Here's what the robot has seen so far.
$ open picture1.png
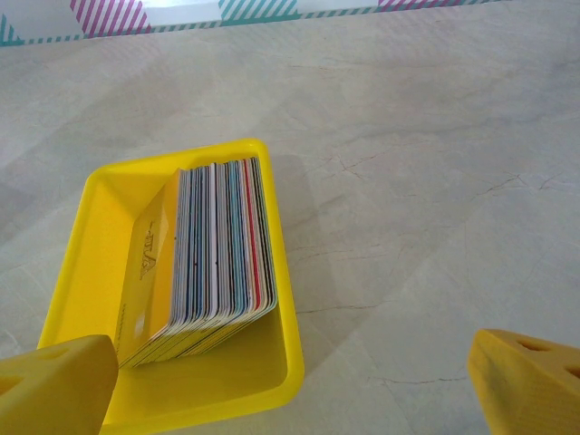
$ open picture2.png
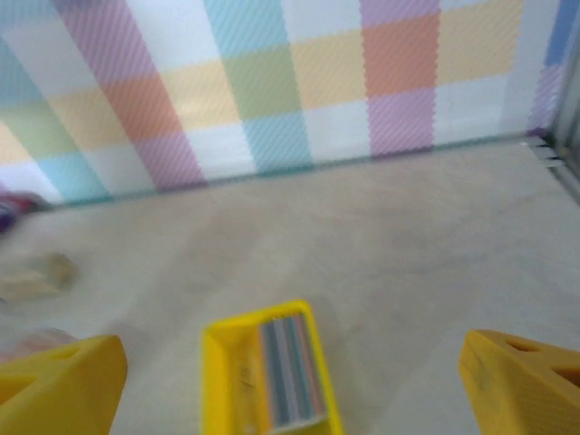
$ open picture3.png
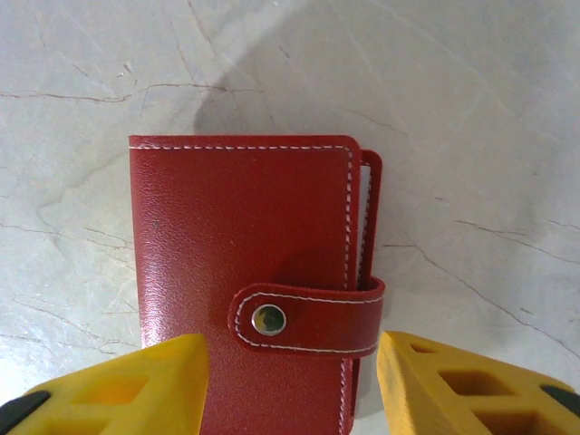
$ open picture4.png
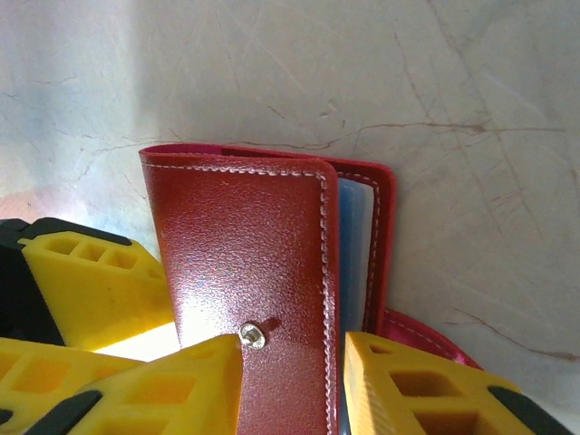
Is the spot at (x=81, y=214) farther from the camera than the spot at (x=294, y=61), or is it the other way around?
The spot at (x=81, y=214)
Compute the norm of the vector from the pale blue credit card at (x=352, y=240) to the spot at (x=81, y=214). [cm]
16.8 cm
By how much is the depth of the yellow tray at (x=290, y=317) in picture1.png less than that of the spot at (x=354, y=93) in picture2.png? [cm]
34.7 cm
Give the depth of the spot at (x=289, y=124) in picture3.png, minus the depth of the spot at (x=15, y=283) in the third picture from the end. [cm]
-30.3 cm
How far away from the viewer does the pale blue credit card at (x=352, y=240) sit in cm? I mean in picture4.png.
8.9 cm
